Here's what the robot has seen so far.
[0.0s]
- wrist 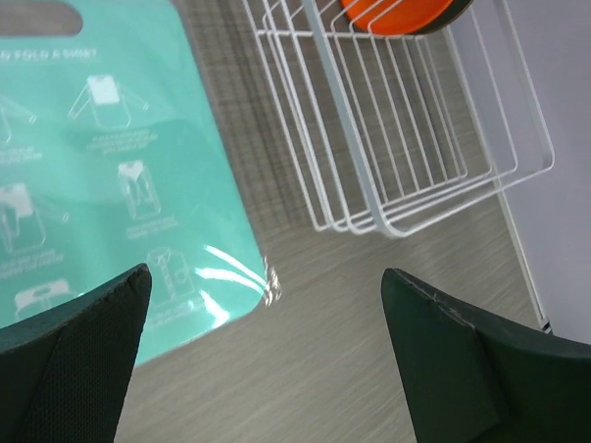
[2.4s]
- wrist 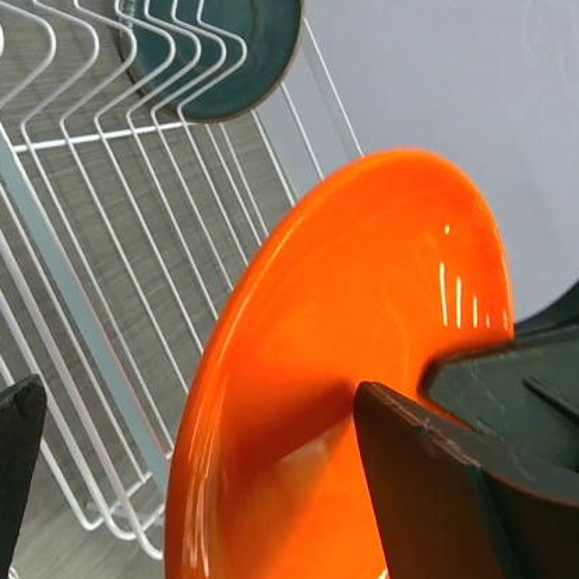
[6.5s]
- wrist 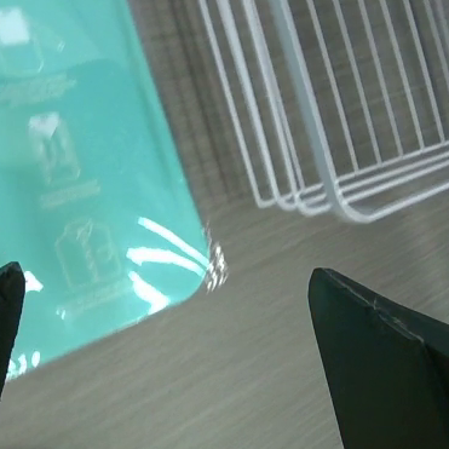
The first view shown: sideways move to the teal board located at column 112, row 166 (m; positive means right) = -0.12
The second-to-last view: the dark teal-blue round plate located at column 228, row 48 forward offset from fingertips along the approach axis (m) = 0.32
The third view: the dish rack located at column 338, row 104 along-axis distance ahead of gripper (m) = 0.26
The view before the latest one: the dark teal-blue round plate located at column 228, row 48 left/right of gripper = right
